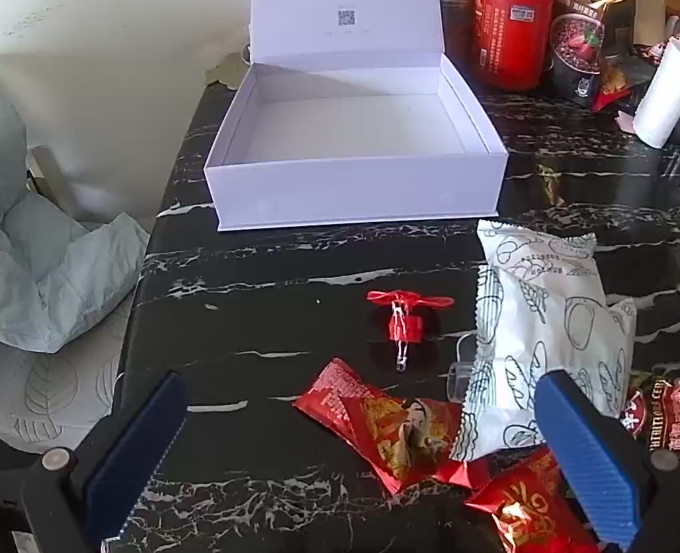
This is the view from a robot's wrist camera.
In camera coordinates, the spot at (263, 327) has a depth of 0.262 meters.
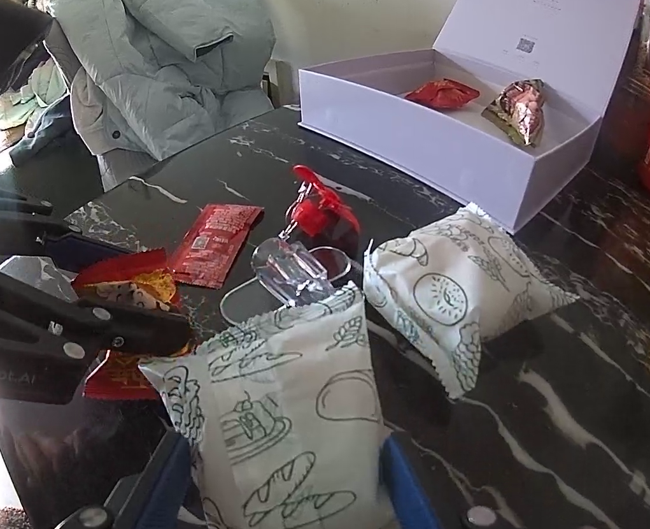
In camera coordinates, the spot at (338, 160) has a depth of 0.316 meters.
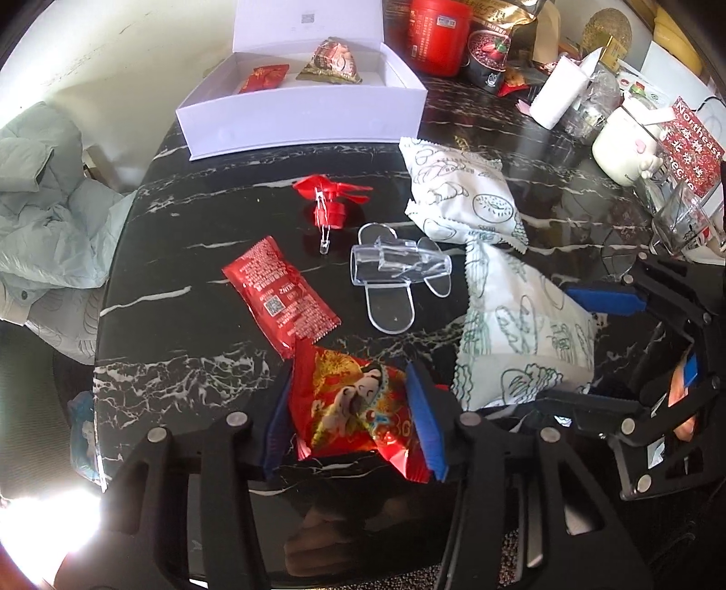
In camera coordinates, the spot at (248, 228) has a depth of 0.182 meters.
